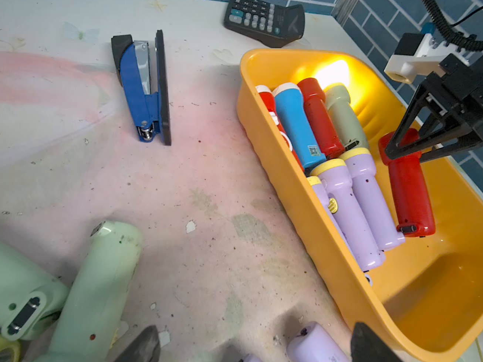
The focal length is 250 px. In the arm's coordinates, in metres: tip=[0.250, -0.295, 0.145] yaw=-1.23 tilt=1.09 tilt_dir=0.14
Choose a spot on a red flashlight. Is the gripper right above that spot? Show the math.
Red flashlight: pixel (410, 195)
Where the gripper would land: (195, 346)
Offset right in the image ≈ 0.220 m
Offset up in the image ≈ 0.141 m
Image right, in the arm's axes = (cos(yaw), sin(yaw)) = (cos(-1.23), sin(-1.23)) = (0.334, -0.942)
Image up, in the arm's axes = (-sin(yaw), cos(yaw)) = (0.942, 0.334)
Move = offset right × image right + offset up × image up = 0.220 × (0.334, -0.942) + 0.141 × (0.942, 0.334) = (0.206, -0.160) m
Goal = tip + move = (0.250, -0.295) + (0.206, -0.160) = (0.456, -0.455) m
Length of the move = √(0.206² + (-0.160)²) = 0.261 m
Lined up (within 0.02 m)? 0.261 ≥ 0.02, so no
